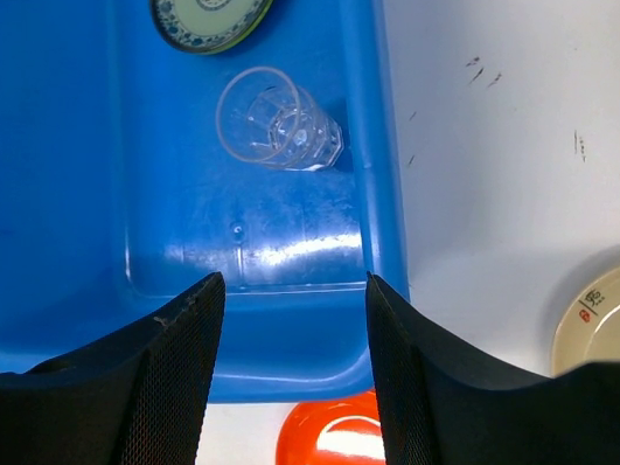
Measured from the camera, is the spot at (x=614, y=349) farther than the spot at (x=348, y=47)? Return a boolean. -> True
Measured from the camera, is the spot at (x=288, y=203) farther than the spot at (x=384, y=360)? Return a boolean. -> True
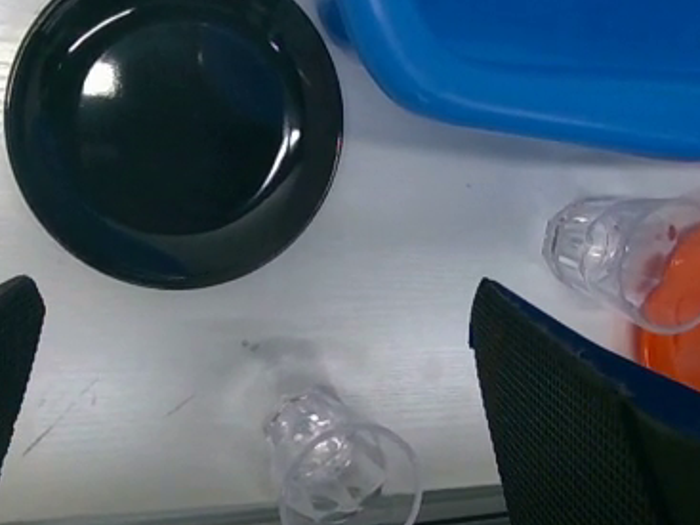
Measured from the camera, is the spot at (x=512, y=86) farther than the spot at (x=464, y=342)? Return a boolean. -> False
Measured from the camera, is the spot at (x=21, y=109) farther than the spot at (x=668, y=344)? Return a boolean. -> False
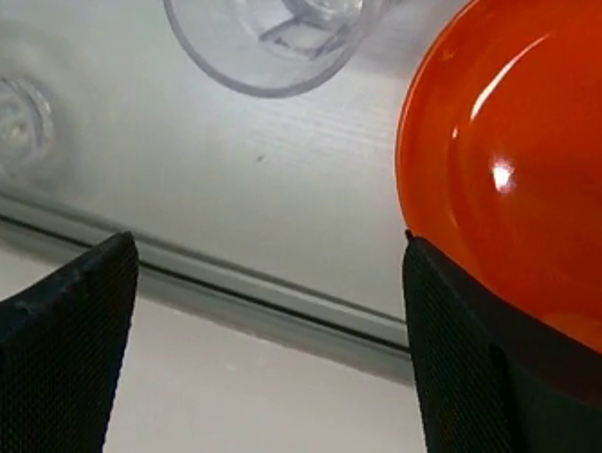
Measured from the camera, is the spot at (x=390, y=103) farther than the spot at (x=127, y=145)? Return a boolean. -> False
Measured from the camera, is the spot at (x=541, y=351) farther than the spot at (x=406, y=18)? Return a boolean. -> False
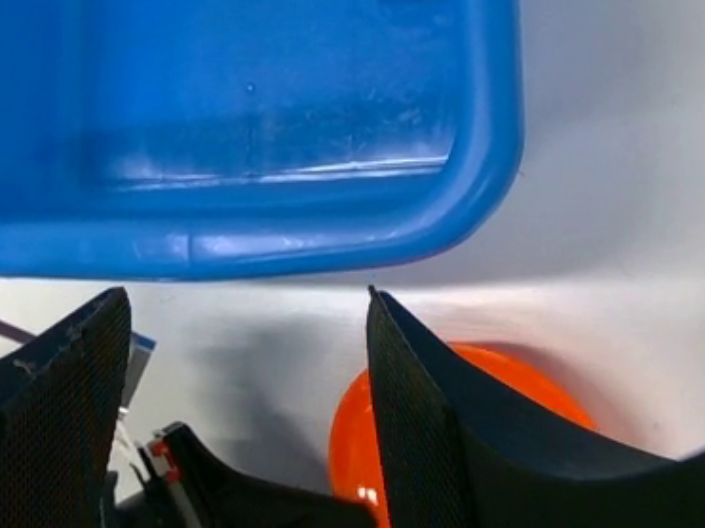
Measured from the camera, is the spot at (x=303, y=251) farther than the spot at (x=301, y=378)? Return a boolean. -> False
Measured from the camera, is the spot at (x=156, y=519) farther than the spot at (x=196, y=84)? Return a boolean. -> False
